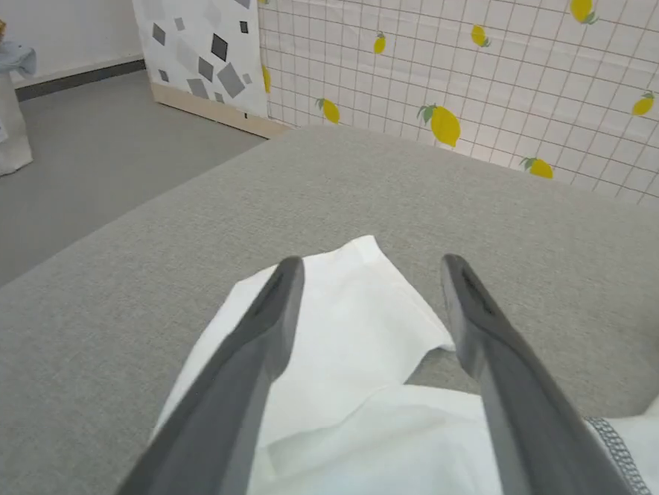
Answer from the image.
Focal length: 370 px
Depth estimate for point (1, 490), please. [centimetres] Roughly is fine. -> Approx. 17 cm
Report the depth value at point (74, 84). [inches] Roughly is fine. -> Approx. 62 in
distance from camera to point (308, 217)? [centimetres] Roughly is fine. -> Approx. 32 cm
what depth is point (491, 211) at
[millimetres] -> Approx. 319 mm
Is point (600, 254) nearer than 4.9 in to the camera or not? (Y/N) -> N
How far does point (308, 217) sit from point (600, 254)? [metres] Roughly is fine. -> Approx. 0.24 m
